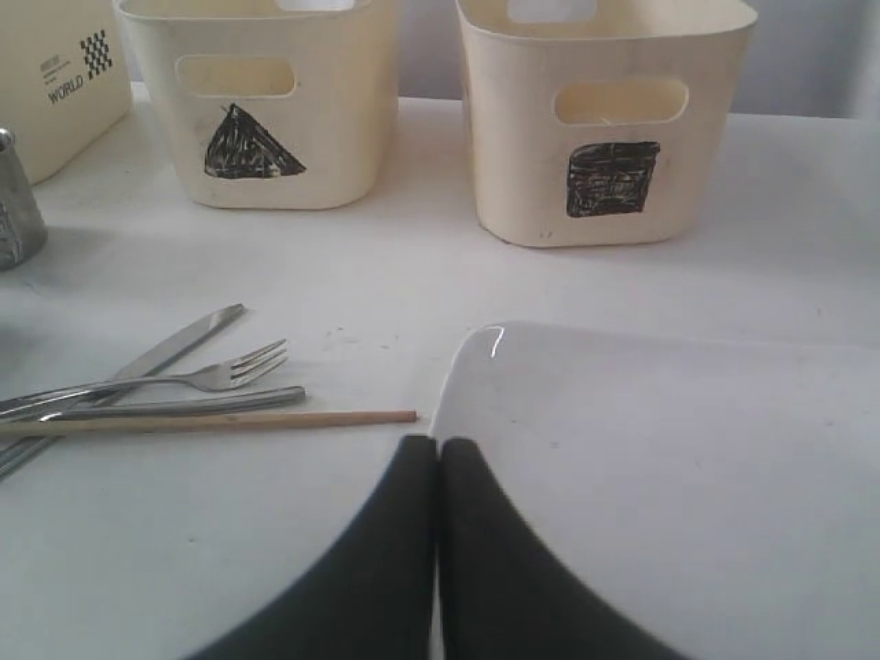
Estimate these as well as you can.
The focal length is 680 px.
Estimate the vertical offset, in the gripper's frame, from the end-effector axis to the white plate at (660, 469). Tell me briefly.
Move 11.7 cm down.
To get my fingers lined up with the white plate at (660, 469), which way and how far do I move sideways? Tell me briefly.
Maybe 11.0 cm to the right.
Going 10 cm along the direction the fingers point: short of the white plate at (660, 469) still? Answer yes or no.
yes
